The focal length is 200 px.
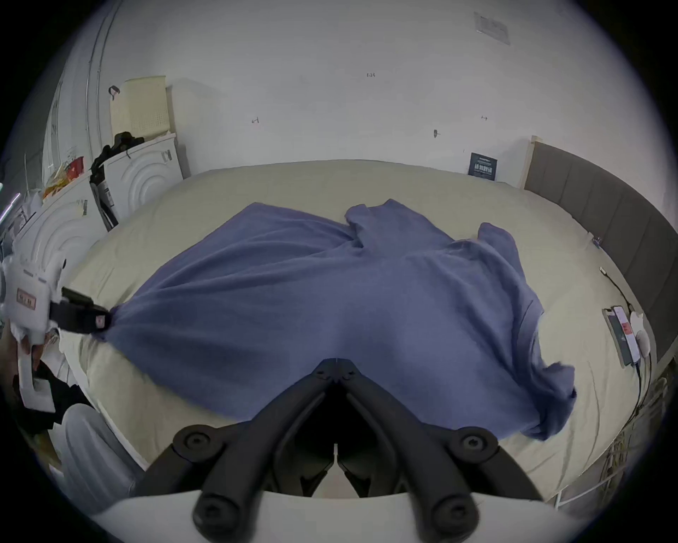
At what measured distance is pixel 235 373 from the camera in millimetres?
149

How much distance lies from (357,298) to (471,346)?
0.434ft

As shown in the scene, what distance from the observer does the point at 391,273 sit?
0.240 meters

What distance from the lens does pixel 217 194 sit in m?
0.540

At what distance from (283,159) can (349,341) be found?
1.143 meters

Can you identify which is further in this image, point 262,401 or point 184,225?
point 184,225

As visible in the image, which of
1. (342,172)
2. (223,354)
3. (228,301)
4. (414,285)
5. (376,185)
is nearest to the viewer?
(223,354)

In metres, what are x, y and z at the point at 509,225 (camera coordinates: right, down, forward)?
(0.404, -0.111, 0.357)

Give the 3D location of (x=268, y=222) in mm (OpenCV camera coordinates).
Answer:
(-122, -87, 329)

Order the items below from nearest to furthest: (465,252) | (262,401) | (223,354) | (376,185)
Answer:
1. (262,401)
2. (223,354)
3. (465,252)
4. (376,185)

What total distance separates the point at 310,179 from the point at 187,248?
16.51 inches

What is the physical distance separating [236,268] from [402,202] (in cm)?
36.0

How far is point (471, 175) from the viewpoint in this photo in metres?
0.869

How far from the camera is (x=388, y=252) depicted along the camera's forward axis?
10.74 inches

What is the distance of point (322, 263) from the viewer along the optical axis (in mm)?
239

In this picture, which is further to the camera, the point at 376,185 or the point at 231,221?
the point at 376,185

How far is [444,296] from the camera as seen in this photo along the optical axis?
214 mm

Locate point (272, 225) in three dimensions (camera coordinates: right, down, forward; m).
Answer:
(-0.114, -0.080, 0.324)

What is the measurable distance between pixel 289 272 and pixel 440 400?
0.658ft

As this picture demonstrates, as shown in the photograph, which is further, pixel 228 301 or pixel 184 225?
pixel 184 225

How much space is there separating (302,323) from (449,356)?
0.475 feet

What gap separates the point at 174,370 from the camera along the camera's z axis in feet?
0.453

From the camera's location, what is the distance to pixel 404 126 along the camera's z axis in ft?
2.623
